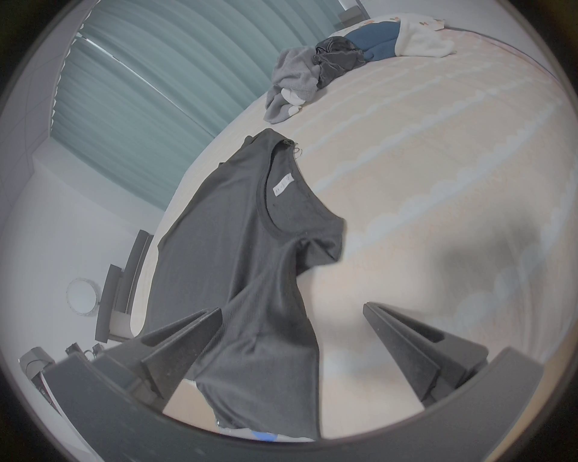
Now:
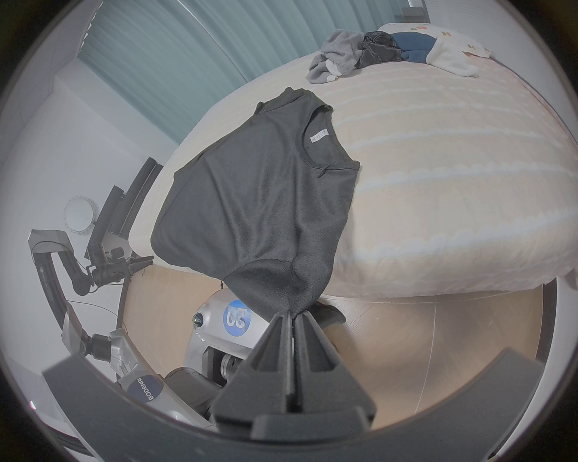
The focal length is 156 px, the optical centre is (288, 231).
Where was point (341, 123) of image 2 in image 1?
[334, 180]
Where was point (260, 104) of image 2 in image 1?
[220, 164]
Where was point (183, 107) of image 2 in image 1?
[161, 175]
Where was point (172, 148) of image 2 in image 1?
[160, 216]
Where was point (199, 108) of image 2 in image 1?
[176, 173]
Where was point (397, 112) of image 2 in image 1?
[416, 135]
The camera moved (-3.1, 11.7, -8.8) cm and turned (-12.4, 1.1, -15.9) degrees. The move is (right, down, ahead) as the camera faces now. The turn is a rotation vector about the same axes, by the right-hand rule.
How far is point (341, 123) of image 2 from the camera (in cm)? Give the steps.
In image 1: (334, 180)
Lens distortion: too large to triangulate
Depth by eye ≈ 22.6 cm
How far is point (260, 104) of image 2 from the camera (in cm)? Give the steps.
In image 1: (220, 164)
Lens distortion: too large to triangulate
Depth by eye ≈ 40.1 cm
